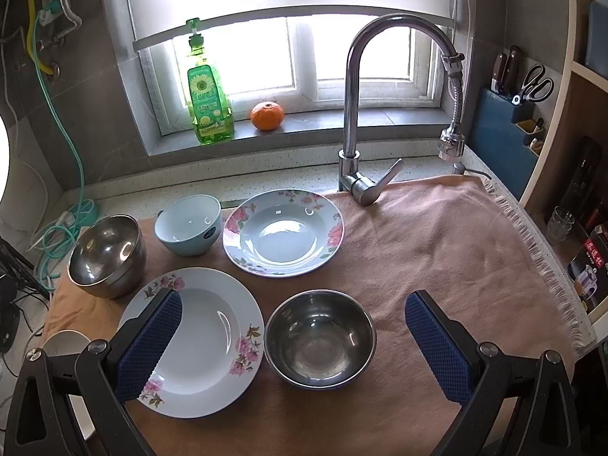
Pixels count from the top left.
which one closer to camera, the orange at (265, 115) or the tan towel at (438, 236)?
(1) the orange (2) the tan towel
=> 2
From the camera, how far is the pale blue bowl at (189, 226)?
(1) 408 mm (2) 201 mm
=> 1
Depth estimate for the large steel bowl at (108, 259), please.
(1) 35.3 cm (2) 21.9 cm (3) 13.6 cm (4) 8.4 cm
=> 1
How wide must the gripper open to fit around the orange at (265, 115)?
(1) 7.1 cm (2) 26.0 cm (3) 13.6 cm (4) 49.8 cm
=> 1
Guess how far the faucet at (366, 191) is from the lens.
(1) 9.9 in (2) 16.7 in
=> 2
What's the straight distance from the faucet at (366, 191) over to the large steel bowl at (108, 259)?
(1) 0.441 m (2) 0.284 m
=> 1
